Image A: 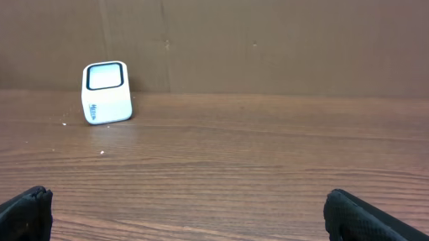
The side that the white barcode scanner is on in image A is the left.
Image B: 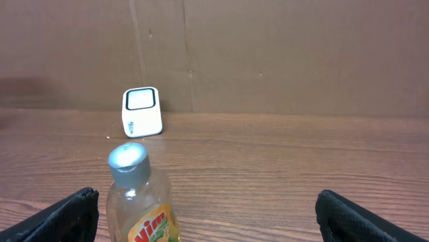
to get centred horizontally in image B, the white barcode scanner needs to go right.
